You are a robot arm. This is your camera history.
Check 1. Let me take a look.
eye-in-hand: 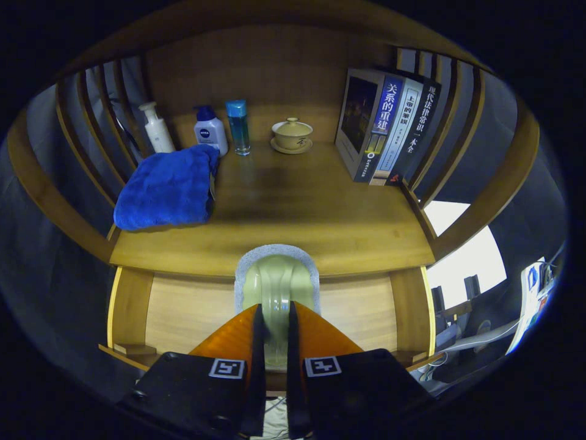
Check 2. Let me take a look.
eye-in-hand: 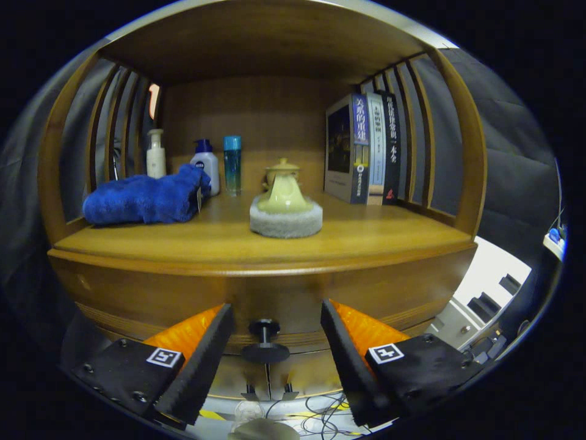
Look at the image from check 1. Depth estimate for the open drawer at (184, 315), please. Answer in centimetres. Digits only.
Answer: 27.9
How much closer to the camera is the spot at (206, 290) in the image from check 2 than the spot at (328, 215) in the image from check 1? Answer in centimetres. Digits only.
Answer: 16.8
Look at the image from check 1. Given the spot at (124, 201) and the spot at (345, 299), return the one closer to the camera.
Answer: spot at (124, 201)
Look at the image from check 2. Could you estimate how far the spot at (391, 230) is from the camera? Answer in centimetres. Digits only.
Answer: 19.8
